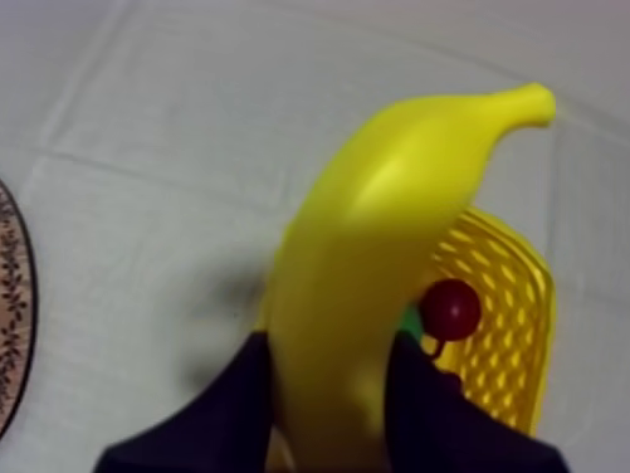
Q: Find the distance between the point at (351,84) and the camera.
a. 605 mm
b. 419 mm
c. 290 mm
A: b
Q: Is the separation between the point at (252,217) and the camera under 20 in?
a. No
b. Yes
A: b
